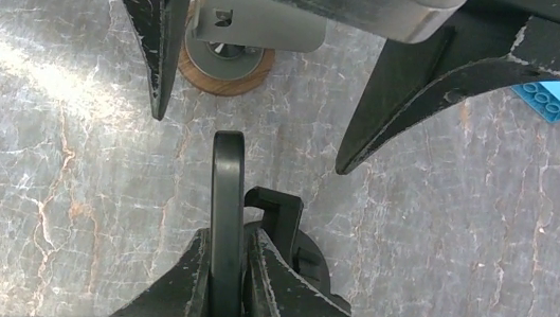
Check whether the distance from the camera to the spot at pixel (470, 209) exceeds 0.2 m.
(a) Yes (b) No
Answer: (a)
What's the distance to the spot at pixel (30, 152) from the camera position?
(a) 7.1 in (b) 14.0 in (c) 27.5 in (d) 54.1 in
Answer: (b)
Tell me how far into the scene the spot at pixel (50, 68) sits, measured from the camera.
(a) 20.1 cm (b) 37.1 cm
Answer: (b)
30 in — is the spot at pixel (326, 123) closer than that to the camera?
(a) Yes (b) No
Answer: (a)
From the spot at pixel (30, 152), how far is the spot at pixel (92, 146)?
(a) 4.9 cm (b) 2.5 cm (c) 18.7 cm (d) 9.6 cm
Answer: (a)
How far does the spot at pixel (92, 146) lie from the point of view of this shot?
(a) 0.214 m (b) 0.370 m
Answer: (b)
